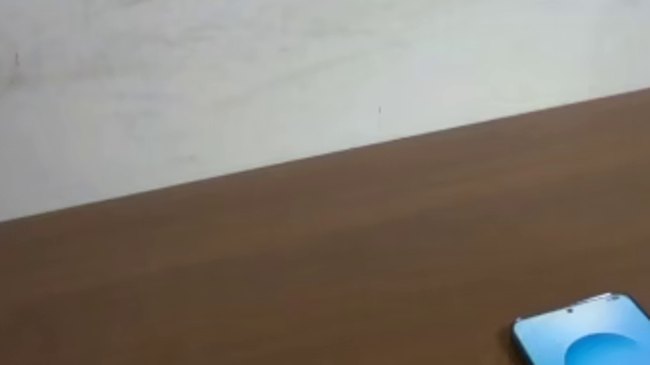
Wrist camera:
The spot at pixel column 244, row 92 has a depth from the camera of 60 cm.
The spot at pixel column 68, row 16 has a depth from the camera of 55 cm.
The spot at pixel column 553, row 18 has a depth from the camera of 60 cm.
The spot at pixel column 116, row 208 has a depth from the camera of 60 cm.
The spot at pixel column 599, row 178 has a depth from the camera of 50 cm.
